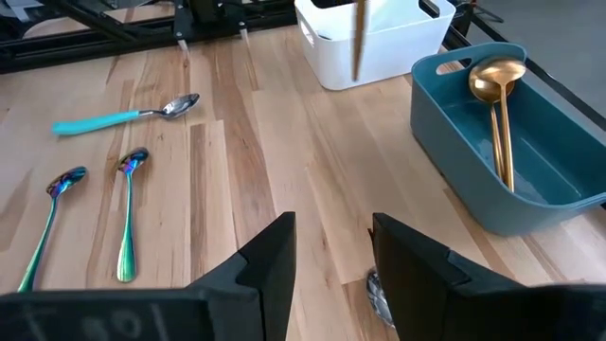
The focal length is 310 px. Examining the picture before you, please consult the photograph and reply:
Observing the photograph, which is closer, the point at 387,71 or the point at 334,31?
the point at 387,71

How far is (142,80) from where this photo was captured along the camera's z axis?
48.0 centimetres

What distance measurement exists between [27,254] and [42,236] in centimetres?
2.0

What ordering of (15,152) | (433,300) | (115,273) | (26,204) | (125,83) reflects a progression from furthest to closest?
1. (125,83)
2. (15,152)
3. (26,204)
4. (115,273)
5. (433,300)

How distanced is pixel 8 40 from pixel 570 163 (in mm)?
846

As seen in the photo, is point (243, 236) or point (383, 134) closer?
point (243, 236)

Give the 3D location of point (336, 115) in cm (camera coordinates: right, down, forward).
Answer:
(3.7, -7.3, 41.0)

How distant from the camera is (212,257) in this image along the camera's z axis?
29.5cm

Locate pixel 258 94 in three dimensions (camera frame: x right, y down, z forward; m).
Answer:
(-0.073, -0.110, 0.445)

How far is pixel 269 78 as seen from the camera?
18.38 inches

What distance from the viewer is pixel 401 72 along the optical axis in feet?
1.47

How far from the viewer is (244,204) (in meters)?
0.33

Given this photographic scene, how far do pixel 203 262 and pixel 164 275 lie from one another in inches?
1.44

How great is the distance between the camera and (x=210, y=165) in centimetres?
36.6

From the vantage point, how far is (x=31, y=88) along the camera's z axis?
48.0 centimetres

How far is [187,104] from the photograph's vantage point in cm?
42.2

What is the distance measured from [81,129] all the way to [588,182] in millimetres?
590

